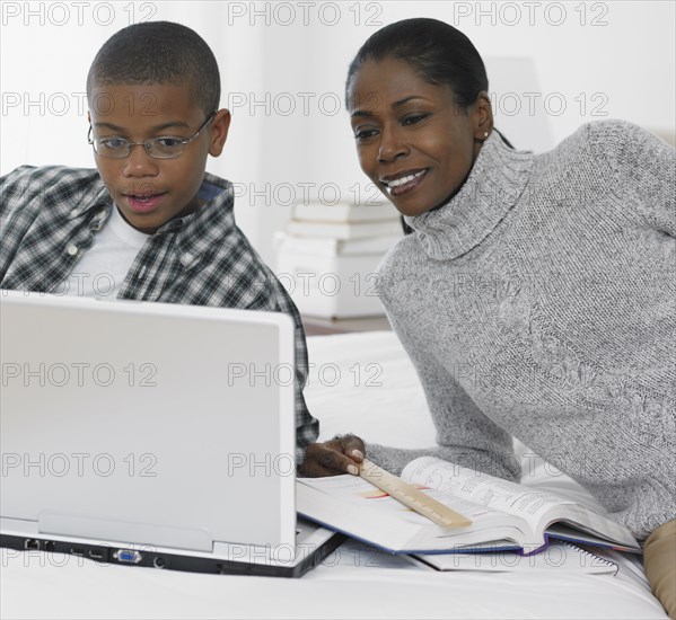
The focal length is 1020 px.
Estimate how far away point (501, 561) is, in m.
0.954
